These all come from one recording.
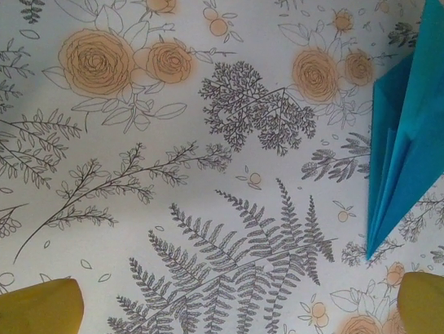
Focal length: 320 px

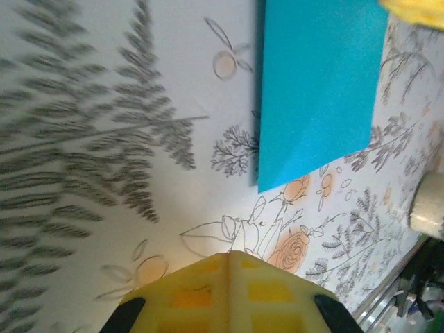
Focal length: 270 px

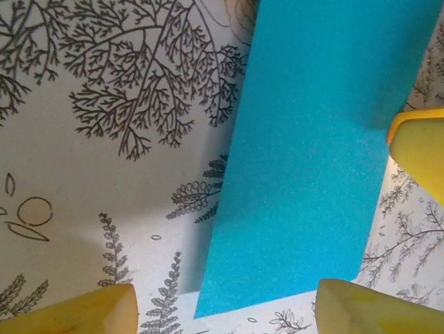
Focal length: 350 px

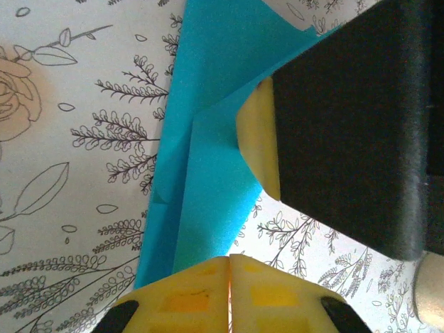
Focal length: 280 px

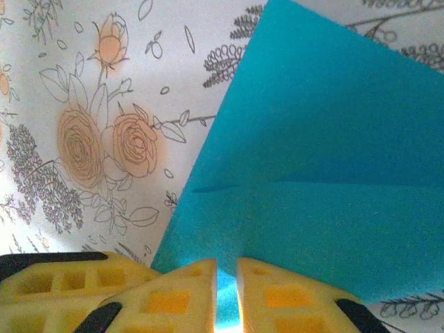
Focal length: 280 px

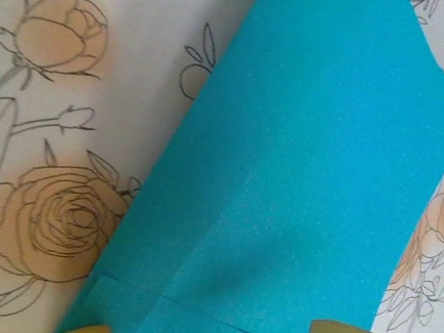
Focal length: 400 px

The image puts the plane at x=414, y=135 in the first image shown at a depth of 23.5 cm.
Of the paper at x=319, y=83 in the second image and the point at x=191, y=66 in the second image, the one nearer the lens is the point at x=191, y=66 in the second image.
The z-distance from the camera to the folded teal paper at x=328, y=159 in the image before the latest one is 6.6 cm.
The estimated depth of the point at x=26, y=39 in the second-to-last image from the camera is 13.7 cm.
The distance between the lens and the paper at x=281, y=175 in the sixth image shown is 10.8 cm.
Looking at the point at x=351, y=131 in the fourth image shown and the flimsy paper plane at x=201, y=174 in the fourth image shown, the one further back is the flimsy paper plane at x=201, y=174 in the fourth image shown.
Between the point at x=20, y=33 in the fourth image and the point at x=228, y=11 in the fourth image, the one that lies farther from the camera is the point at x=228, y=11 in the fourth image.
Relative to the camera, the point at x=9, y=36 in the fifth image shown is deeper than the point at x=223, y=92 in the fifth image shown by 6.3 cm.
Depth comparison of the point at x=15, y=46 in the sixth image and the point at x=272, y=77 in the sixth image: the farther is the point at x=272, y=77 in the sixth image.
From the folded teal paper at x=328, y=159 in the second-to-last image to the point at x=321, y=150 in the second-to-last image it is 0.3 cm.
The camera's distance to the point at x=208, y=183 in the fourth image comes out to 11.9 cm.
